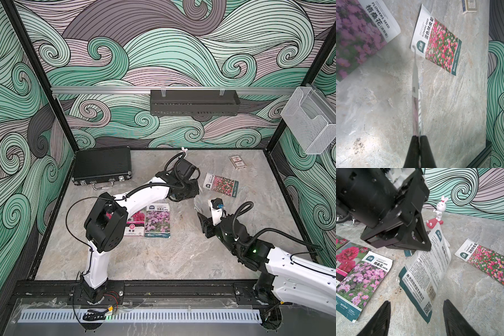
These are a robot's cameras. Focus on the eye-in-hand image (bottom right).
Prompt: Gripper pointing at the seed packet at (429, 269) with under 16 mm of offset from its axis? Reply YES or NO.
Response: NO

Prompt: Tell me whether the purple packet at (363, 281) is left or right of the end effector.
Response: left

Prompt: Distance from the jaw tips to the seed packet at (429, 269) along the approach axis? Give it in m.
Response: 0.080 m

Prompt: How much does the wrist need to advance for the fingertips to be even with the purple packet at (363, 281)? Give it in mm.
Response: 143 mm

